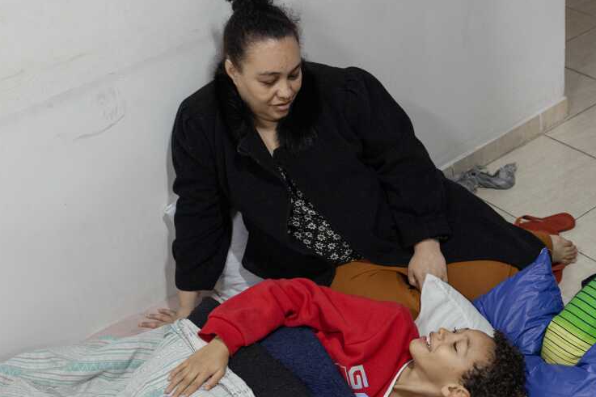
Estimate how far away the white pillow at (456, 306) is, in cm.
217.0
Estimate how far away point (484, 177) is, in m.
2.992
